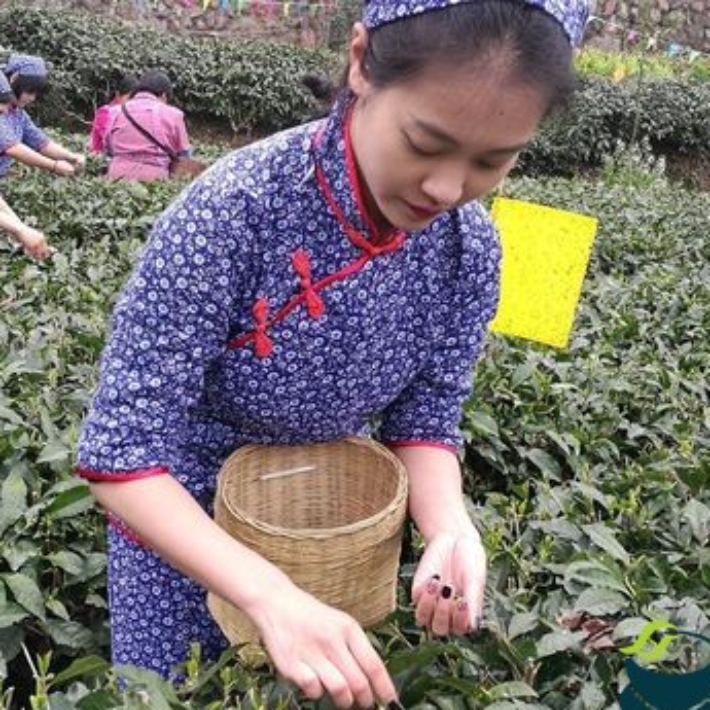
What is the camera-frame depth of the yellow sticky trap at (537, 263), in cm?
258.2
